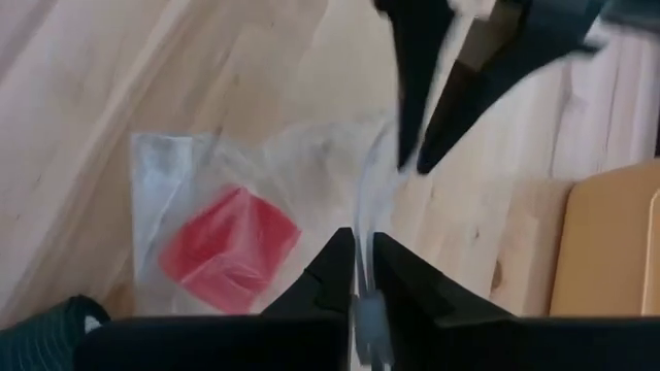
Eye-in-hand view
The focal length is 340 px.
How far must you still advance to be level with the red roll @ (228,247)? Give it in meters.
0.068 meters
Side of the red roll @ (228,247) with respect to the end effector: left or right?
left
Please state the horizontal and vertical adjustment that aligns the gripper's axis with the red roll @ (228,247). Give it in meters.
left 0.069 meters and down 0.042 meters
